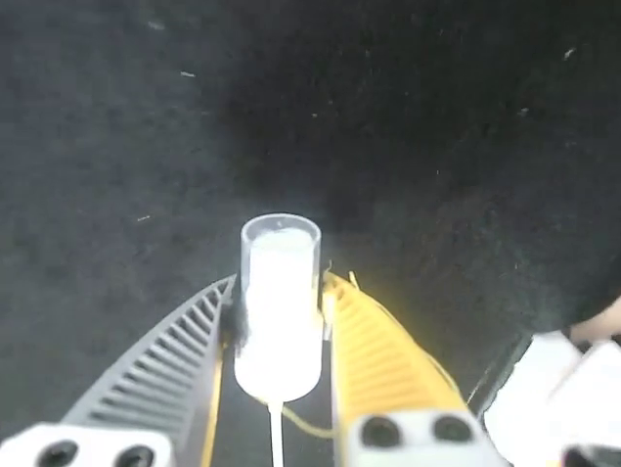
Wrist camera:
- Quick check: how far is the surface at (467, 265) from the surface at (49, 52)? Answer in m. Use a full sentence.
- Going straight from the surface at (467, 265) to the surface at (49, 52) covers 0.149 meters.
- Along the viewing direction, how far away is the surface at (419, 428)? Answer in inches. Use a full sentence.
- Relative to the camera, the surface at (419, 428) sits at a depth of 3.1 inches.
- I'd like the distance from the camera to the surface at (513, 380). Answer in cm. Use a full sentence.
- Relative to the camera, the surface at (513, 380) sits at a depth of 18.7 centimeters.
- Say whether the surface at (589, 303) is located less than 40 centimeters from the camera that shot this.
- yes
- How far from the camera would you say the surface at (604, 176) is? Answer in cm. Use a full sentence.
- The camera is separated from the surface at (604, 176) by 15.0 centimeters.
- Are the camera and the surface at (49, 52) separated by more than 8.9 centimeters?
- yes
